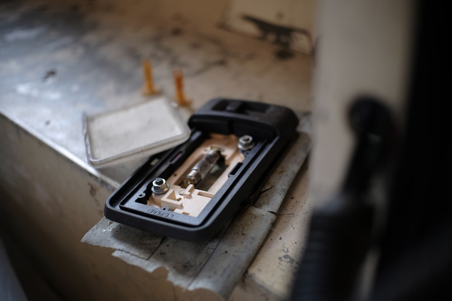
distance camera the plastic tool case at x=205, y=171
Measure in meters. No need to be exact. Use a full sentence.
The plastic tool case at x=205, y=171 appears at a camera distance of 0.40 m.
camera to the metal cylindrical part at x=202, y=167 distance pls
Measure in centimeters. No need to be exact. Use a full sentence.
Looking through the camera, the metal cylindrical part at x=202, y=167 is about 40 cm away.
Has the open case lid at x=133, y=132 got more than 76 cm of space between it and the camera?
no
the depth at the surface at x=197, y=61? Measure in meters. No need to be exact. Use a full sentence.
Relative to the camera, the surface at x=197, y=61 sits at a depth of 0.59 m.
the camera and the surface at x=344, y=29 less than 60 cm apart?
yes
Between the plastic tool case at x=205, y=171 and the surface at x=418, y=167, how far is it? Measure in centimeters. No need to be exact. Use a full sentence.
The real-world distance between the surface at x=418, y=167 and the plastic tool case at x=205, y=171 is approximately 17 cm.
